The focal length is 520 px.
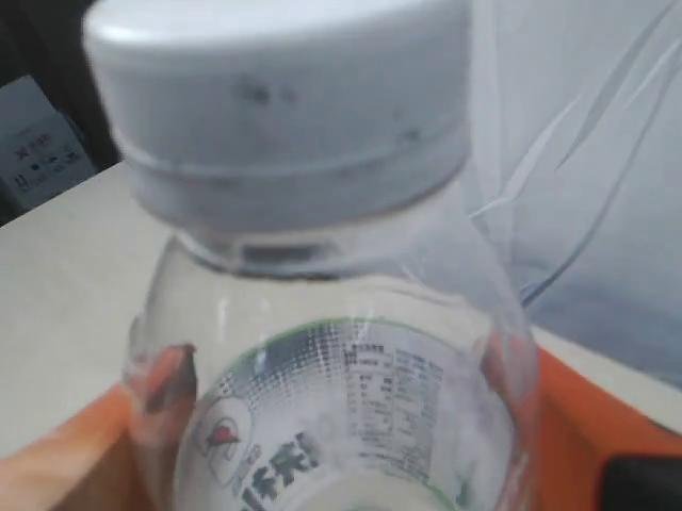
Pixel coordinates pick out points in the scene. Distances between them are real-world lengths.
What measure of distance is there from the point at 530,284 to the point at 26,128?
1.50m

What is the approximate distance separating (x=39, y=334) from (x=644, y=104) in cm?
58.6

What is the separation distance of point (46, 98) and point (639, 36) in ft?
5.27

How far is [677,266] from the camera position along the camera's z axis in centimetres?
38.7

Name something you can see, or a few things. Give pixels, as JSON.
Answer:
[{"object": "bottle", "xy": [341, 363]}]

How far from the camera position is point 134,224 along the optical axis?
2.335 ft

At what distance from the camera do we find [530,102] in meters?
0.40

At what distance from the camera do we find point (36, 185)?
5.069 ft

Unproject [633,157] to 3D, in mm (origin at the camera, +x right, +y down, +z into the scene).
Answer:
(202, -53, 364)

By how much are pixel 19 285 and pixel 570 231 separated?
617mm

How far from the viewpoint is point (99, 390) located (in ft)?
1.56

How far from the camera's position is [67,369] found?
505mm

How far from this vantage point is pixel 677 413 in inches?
14.23

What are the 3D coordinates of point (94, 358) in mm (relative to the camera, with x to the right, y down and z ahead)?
(-237, 120, 512)

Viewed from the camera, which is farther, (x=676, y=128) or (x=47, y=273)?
(x=47, y=273)

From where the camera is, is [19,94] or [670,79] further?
[19,94]

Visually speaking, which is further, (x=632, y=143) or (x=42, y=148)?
(x=42, y=148)

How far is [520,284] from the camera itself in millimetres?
507
